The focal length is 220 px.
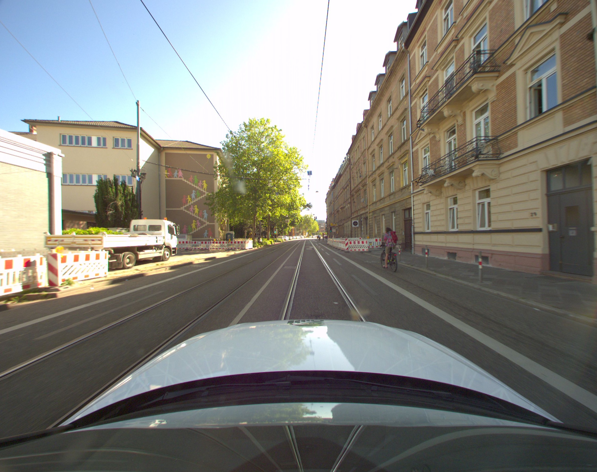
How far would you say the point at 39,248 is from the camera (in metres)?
10.3

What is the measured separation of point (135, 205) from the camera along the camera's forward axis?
17017 millimetres

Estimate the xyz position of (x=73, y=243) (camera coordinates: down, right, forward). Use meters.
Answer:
(0.37, -9.78, 9.54)

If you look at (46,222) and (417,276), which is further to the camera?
(46,222)

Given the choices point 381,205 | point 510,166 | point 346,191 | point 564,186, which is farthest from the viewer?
point 346,191

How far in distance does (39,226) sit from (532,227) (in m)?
20.1

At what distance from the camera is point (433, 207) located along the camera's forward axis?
1338 centimetres

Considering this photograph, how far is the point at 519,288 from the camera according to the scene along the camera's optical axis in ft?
18.5

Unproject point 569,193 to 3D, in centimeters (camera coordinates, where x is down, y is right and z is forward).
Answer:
(-122, 795, 665)

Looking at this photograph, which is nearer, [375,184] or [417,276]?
[417,276]

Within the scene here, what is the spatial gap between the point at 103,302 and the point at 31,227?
29.2 feet

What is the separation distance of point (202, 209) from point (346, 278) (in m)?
29.4

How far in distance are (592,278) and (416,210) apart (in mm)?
9930

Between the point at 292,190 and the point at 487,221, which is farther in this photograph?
the point at 292,190

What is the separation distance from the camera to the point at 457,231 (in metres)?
11.2

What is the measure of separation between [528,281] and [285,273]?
764cm

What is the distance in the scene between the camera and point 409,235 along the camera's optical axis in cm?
1718

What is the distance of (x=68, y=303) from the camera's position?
17.9 ft

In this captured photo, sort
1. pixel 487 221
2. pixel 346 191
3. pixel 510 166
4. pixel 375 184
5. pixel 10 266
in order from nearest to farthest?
pixel 10 266, pixel 510 166, pixel 487 221, pixel 375 184, pixel 346 191

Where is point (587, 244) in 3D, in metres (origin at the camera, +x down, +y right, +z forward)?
(0.28, 8.01, 6.29)

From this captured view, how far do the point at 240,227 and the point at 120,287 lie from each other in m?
74.2

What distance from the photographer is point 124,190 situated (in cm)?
1687

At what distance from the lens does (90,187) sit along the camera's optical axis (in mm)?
24811
